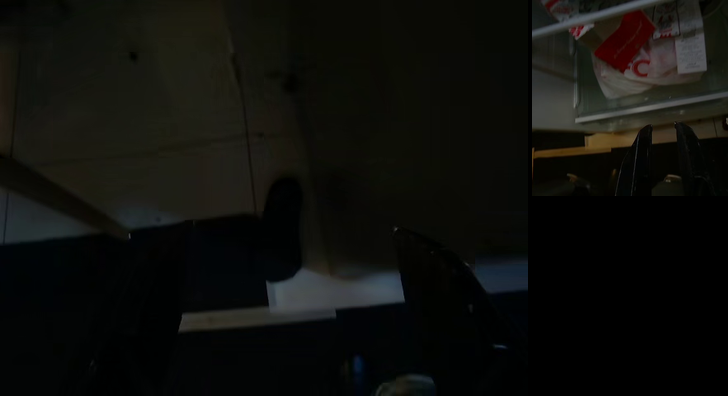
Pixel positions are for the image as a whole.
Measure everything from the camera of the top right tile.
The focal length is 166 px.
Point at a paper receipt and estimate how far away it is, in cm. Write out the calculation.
Position in the image: (690, 51)
Edge pixels: (676, 37), (703, 35)
Size in the image = √((703 − 676)² + (37 − 35)²) = 27 px
Physical size ≈ 3.5 cm
Depth = focal length × physical size ÷ size in the image = 166 × 3.5 ÷ 27 = 21.5 cm
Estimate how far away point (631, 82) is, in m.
0.260
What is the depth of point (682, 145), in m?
0.084
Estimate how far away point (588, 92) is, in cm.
33.9
